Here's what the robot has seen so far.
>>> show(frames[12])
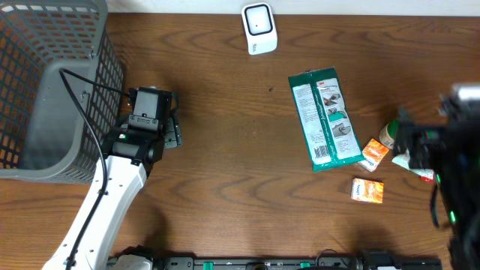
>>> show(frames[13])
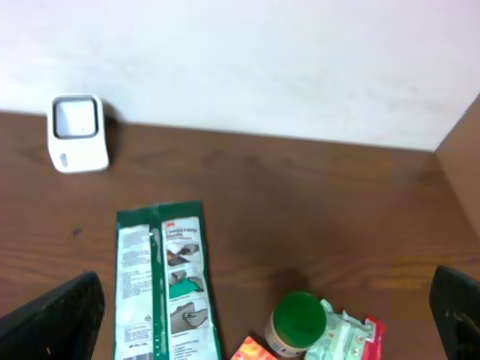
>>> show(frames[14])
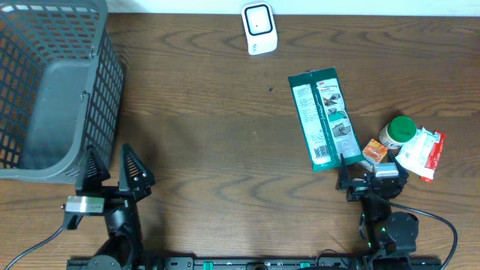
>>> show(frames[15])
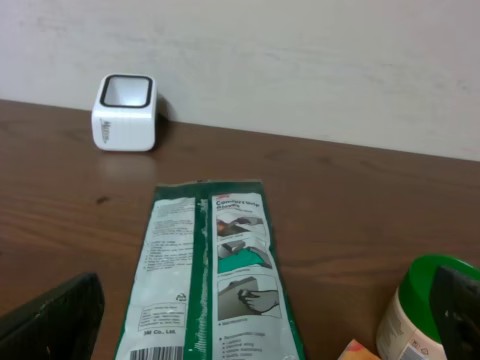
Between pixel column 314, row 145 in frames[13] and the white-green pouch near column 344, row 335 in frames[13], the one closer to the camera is the white-green pouch near column 344, row 335 in frames[13].
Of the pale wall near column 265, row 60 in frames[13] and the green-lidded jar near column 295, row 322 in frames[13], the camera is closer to the green-lidded jar.
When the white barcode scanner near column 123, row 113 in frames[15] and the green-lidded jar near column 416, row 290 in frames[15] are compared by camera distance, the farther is the white barcode scanner.
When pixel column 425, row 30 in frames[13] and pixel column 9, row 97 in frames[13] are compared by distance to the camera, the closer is pixel column 425, row 30 in frames[13].
